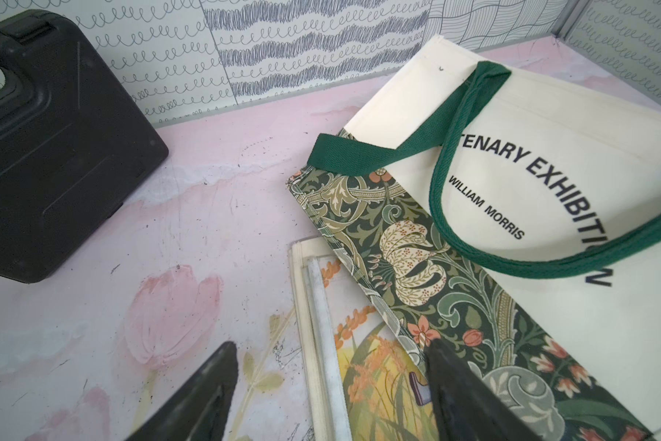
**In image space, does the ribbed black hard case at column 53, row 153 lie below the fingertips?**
No.

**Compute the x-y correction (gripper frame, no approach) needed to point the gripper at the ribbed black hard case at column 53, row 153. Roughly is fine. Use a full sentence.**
In the gripper frame, pointing the fingers straight at the ribbed black hard case at column 53, row 153 calls for a shift of 31 centimetres to the left and 2 centimetres up.

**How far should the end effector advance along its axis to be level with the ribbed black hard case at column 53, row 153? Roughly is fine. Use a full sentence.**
The forward distance from the fingertips along the gripper's pointing direction to the ribbed black hard case at column 53, row 153 is 21 centimetres.

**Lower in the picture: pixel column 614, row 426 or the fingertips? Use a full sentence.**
Pixel column 614, row 426 is lower in the picture.

